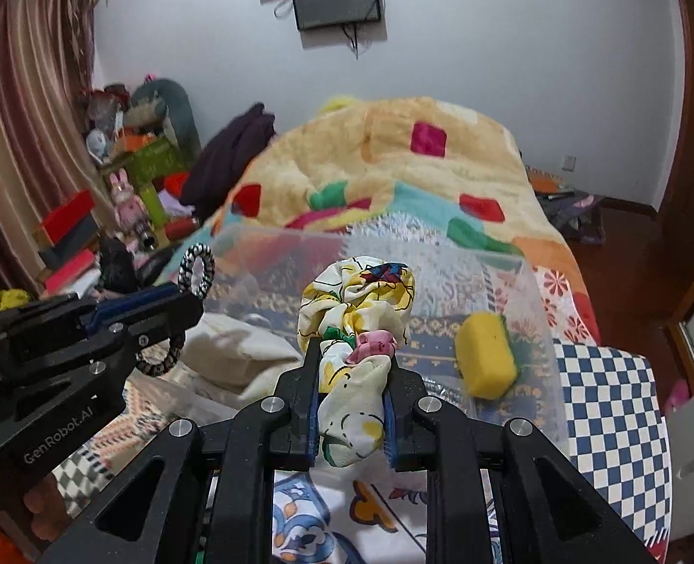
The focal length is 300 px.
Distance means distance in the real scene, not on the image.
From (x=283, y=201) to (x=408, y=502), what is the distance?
62.7cm

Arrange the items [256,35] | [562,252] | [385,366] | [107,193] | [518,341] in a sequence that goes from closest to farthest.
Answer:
[385,366] < [518,341] < [562,252] < [256,35] < [107,193]

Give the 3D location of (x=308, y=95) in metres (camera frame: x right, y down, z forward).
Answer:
(-0.200, -0.959, 1.332)

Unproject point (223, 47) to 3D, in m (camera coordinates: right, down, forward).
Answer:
(-0.664, -1.257, 1.146)

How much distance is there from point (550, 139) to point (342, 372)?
1.76 m

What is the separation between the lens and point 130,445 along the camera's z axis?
165mm

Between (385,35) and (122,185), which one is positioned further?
(385,35)

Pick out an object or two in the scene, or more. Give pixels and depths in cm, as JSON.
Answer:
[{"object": "floral fabric scrunchie", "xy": [360, 303], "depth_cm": 12.3}, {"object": "dark garment", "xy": [234, 157], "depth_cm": 76.9}, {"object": "folded cream cloth", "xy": [238, 347], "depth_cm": 16.8}, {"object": "colourful fleece blanket", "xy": [404, 167], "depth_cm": 58.0}]

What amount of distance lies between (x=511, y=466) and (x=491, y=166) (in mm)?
712

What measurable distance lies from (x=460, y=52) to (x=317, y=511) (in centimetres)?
161.0

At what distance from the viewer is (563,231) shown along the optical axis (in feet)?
3.74

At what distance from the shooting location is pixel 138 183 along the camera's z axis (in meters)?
1.25

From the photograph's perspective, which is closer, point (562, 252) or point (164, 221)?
point (562, 252)

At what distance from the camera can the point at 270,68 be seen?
123.6 cm

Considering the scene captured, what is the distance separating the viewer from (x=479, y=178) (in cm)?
58.6

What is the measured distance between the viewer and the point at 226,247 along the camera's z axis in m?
0.25

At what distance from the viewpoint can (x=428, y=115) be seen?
0.64m

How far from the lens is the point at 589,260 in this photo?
1.07m
